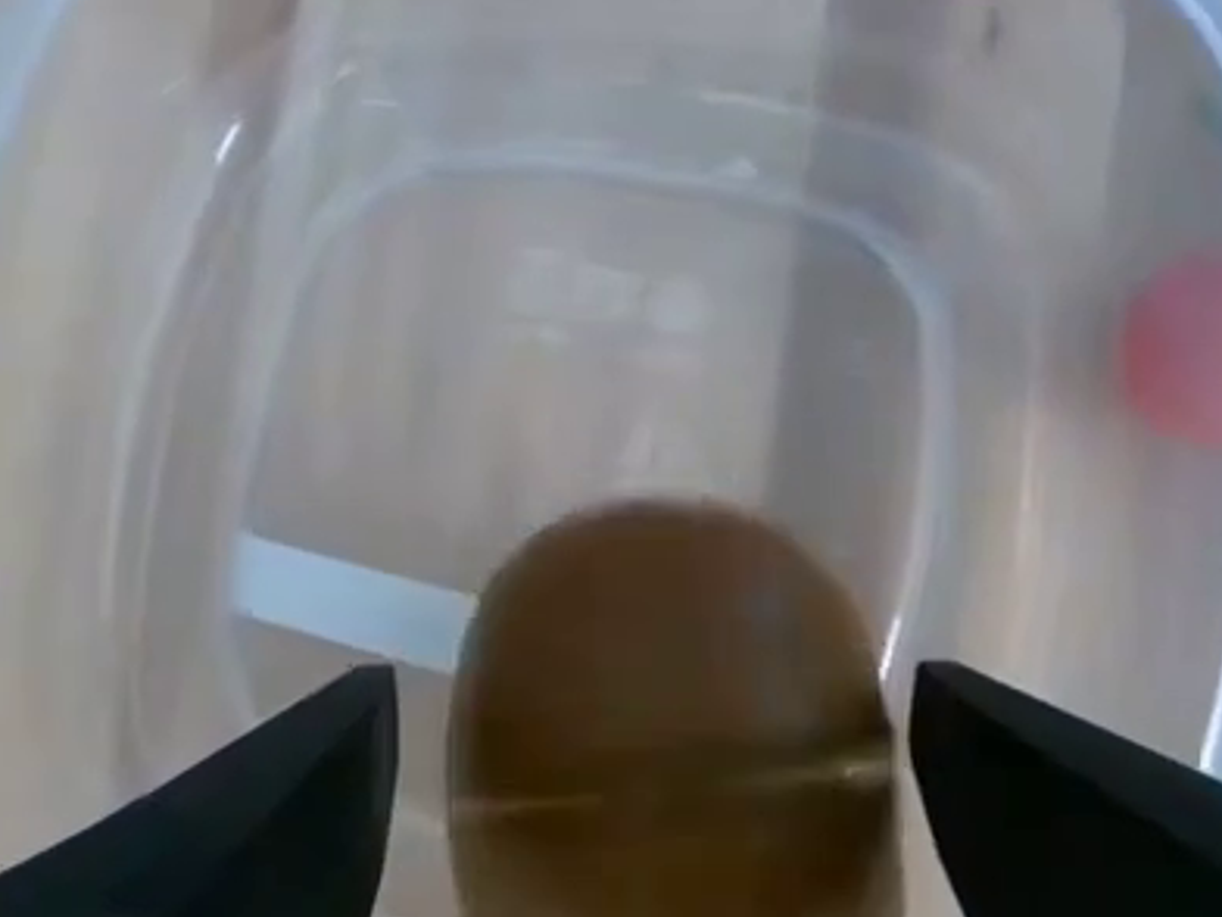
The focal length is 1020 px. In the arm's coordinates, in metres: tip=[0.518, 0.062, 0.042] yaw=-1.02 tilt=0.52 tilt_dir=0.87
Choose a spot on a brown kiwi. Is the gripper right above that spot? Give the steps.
Brown kiwi: pixel (671, 831)
Spot straight below the gripper: (665, 707)
Error right in the image ≈ 0.001 m
Error up in the image ≈ -0.014 m
Image right, in the arm's axes = (cos(yaw), sin(yaw)) = (cos(-1.02), sin(-1.02)) = (0.523, -0.852)
Image up, in the arm's axes = (-sin(yaw), cos(yaw)) = (0.852, 0.523)
Move = error right × image right + error up × image up = 0.001 × (0.523, -0.852) + (-0.014) × (0.852, 0.523) = (-0.011, -0.008) m
Target = tip + move = (0.518, 0.062) + (-0.011, -0.008) = (0.507, 0.054) m
Length of the move = √((-0.011)² + (-0.008)²) = 0.014 m
Lined up (within 0.02 m)? 0.014 < 0.02, so yes
